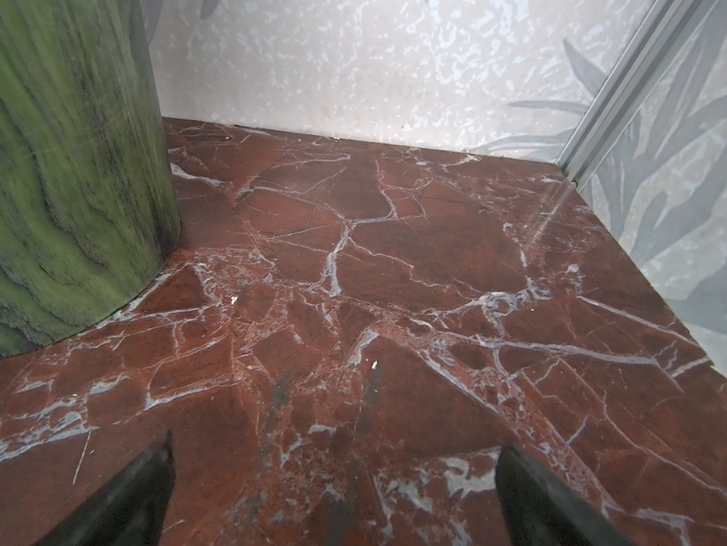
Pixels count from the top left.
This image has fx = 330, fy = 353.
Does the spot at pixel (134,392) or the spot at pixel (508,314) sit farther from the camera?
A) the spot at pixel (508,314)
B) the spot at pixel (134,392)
A
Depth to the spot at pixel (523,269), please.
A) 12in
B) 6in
A
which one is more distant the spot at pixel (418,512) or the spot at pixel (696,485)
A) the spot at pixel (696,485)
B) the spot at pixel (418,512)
A
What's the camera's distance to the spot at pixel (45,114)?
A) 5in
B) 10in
A
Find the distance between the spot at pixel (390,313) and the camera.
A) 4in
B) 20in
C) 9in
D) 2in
C
